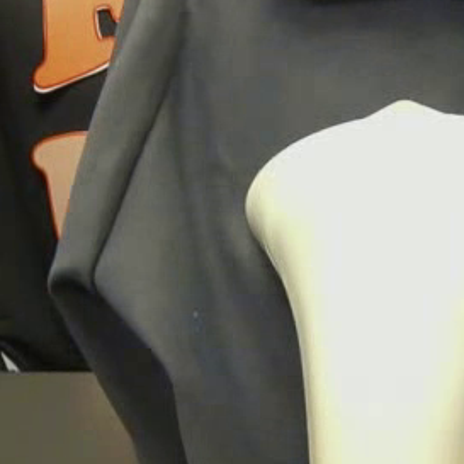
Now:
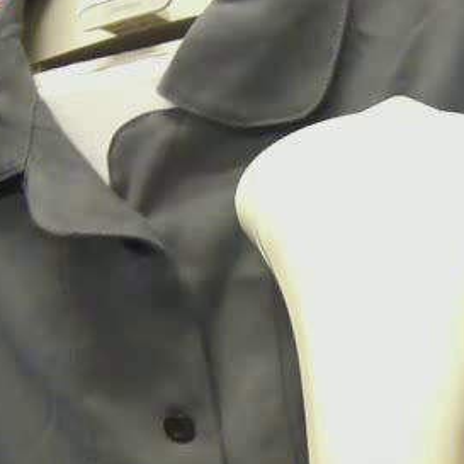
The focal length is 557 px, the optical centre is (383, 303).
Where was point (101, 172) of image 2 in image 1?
out of view
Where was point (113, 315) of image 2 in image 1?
out of view
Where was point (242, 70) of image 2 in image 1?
out of view
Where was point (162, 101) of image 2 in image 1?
out of view
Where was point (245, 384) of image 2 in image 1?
out of view
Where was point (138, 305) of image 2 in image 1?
out of view
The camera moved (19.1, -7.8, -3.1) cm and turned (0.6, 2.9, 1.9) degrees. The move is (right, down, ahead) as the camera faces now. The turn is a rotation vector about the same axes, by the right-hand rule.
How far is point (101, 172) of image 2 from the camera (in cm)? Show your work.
Match in image 1: out of view, so can't triangulate
Estimated depth ≈ 21.7 cm
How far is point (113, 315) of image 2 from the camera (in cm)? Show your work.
Match in image 1: out of view, so can't triangulate
Estimated depth ≈ 23.1 cm
